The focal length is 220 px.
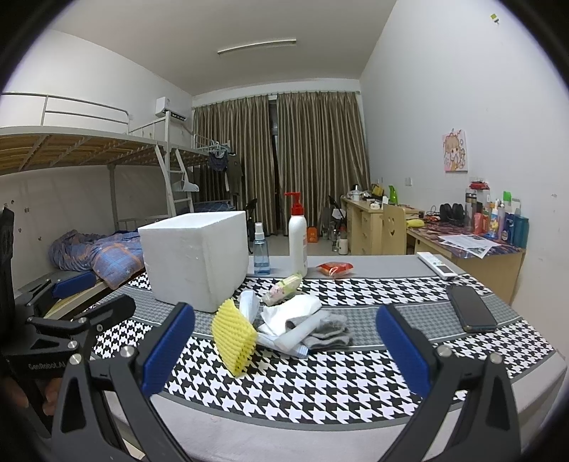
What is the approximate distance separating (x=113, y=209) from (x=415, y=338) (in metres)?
3.031

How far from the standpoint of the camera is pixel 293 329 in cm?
28.3

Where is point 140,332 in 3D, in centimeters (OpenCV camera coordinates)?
(-25.0, 15.7, 29.3)

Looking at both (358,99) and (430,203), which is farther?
(358,99)

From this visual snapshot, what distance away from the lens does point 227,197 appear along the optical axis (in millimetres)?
4028

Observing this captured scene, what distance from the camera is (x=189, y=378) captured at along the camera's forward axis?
0.217 metres

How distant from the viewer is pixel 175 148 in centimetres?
199.4

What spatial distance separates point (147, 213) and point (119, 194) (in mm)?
640

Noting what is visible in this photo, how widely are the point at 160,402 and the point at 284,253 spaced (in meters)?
2.943

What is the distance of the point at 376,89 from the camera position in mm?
2520

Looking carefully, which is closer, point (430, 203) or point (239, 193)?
point (430, 203)

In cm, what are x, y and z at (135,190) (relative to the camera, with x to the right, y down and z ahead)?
(-211.8, -73.2, 249.6)

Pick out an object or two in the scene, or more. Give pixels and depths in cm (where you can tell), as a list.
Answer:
- black phone [471, 308]
- foam net [234, 336]
- houndstooth cloth [320, 387]: 20.8 cm
- grey sock [325, 332]: 28.0 cm
- small pastel packet [285, 287]: 40.6 cm

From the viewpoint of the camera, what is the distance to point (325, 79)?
332.9cm

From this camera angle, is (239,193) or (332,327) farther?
(239,193)

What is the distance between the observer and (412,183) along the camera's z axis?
1.962 meters

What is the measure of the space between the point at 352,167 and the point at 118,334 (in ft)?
13.309

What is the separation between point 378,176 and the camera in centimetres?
312.9
